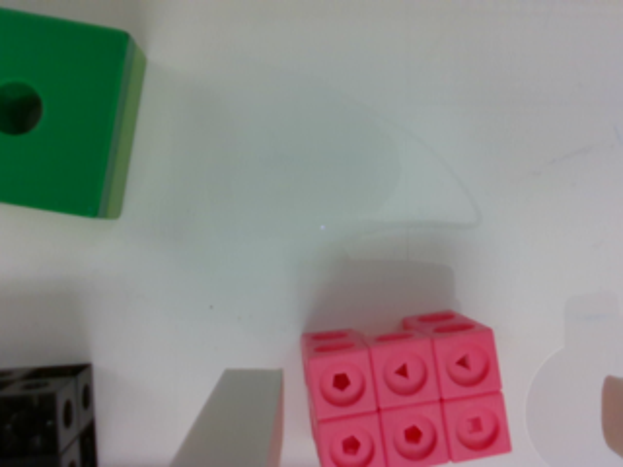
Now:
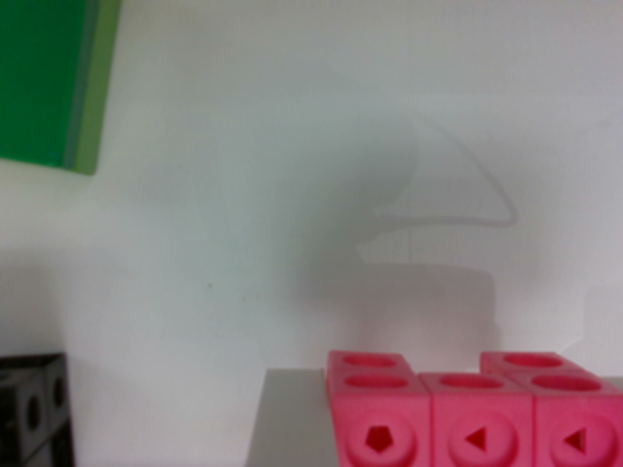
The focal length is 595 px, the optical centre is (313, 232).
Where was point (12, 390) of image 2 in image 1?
[53, 395]
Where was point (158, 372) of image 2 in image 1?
[167, 381]
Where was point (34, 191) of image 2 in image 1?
[69, 231]
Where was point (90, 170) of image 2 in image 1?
[116, 214]
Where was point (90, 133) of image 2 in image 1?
[117, 186]
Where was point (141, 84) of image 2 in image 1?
[158, 145]
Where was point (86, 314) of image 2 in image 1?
[109, 332]
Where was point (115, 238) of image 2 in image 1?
[134, 270]
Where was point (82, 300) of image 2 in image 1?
[106, 321]
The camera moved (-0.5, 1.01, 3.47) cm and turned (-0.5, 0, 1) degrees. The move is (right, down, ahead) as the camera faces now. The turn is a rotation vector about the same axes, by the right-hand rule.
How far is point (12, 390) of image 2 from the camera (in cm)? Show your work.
In image 1: (53, 395)
Lens distortion: small
Without the rotation = (53, 395) rotated by (0.5, 0, -1) degrees = (56, 394)
Disparity in x = 56 - 12 = 44 px
Pixels from centre = 56 - 313 = -257 px
Depth = (focal length * move right - pixels from centre * move ahead) / disparity = (595 * (-0.5) - (-257) * 3.47) / 44 = (-297.5 - (-891.79)) / 44 = 594.29 / 44 = 13.5 cm
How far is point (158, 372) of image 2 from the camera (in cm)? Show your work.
In image 1: (167, 381)
Lens distortion: small
Without the rotation = (167, 381) rotated by (0.5, 0, -1) degrees = (170, 378)
Disparity in x = 170 - 158 = 12 px
Pixels from centre = 170 - 313 = -143 px
Depth = (focal length * move right - pixels from centre * move ahead) / disparity = (595 * (-0.5) - (-143) * 3.47) / 12 = (-297.5 - (-496.21)) / 12 = 198.71 / 12 = 16.6 cm
